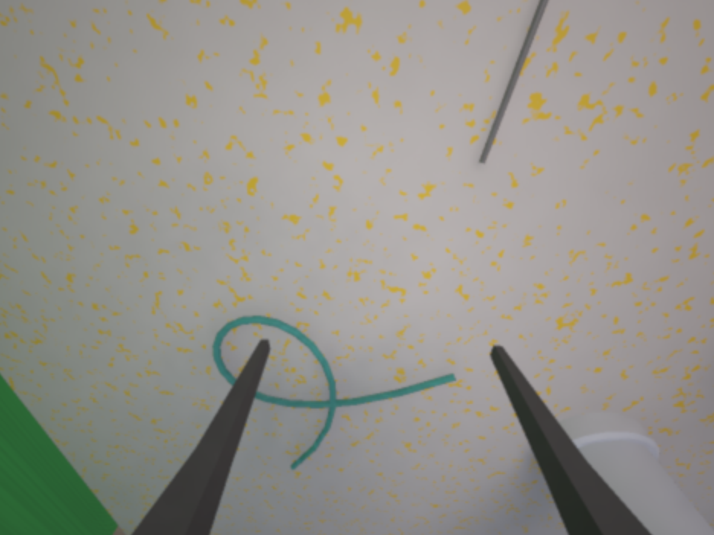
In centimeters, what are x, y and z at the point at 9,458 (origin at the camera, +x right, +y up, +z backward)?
(-38.7, -21.3, -31.3)

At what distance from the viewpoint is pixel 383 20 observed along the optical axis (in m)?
0.13

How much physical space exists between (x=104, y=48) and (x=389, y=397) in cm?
26.9

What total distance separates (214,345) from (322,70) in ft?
0.62

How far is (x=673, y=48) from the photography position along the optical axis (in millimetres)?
128

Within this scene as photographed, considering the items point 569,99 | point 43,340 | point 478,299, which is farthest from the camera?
point 43,340

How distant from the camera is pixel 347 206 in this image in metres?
0.17

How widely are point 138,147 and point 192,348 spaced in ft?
0.48

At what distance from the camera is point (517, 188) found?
0.16 meters

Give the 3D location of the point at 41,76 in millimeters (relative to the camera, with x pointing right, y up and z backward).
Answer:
(-151, 91, -139)

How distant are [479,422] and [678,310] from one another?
0.16m

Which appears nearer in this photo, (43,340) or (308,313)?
(308,313)

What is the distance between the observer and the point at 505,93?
135 mm

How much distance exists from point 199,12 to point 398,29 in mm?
86

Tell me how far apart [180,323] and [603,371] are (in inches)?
12.46

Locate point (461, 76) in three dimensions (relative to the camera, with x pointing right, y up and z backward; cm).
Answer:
(4.7, 8.6, -13.5)

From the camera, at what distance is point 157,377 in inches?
9.50

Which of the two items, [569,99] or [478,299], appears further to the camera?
[478,299]

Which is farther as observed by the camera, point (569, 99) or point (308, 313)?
point (308, 313)

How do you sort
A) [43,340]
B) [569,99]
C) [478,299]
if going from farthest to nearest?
1. [43,340]
2. [478,299]
3. [569,99]

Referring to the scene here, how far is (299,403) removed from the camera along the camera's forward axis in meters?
0.24

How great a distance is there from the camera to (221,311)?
0.20m

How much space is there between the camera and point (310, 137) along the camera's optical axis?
14.9 centimetres
